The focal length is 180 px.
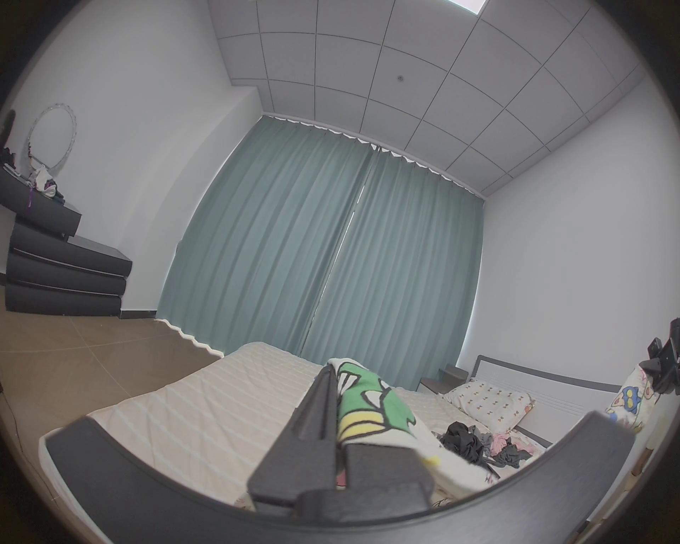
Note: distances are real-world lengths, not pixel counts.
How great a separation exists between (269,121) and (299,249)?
1.95m

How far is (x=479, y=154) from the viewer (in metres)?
1.54

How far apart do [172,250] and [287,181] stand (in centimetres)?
147.4

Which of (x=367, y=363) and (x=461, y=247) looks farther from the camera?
(x=461, y=247)

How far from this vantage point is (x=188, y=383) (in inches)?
19.74

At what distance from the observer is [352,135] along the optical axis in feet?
6.62

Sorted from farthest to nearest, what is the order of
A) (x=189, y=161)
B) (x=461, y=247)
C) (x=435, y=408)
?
(x=461, y=247) > (x=189, y=161) > (x=435, y=408)

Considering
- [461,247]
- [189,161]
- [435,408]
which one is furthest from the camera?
[461,247]

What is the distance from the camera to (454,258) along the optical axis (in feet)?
6.20

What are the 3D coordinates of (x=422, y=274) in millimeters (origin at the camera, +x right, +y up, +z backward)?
(875, -30, -1813)

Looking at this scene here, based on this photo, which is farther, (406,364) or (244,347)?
(406,364)

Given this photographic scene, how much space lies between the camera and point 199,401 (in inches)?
17.50

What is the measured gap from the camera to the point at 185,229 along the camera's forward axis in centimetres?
166.0

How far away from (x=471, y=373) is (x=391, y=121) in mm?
2799

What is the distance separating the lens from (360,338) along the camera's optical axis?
5.412 ft

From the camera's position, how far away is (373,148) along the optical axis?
204.3cm

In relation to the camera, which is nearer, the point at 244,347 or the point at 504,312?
the point at 244,347

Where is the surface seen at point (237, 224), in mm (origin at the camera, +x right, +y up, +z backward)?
(-1040, 486, -1719)

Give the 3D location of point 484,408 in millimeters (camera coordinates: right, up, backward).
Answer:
(1034, -970, -880)

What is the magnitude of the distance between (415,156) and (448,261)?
1388 mm

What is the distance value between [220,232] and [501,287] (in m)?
2.95

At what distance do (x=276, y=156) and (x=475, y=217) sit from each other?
103.64 inches

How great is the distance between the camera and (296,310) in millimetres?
1638
